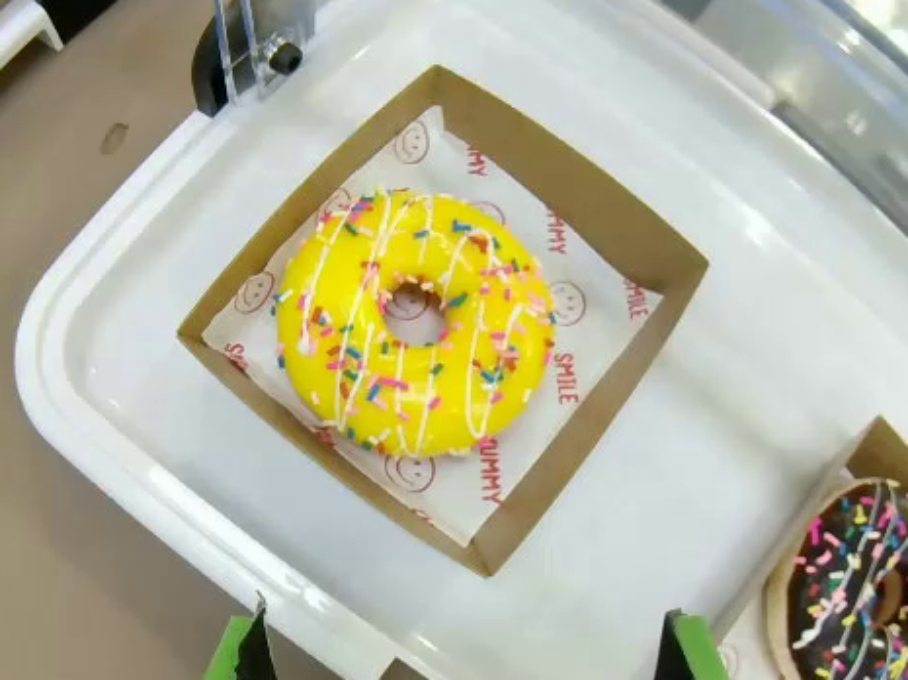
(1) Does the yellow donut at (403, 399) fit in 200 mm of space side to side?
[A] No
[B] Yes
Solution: [B] Yes
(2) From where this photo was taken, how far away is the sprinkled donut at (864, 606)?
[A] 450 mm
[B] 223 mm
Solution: [B] 223 mm
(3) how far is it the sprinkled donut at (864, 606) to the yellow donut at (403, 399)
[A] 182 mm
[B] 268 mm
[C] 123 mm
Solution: [A] 182 mm
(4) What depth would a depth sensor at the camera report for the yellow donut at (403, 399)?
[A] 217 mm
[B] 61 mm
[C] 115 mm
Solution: [A] 217 mm
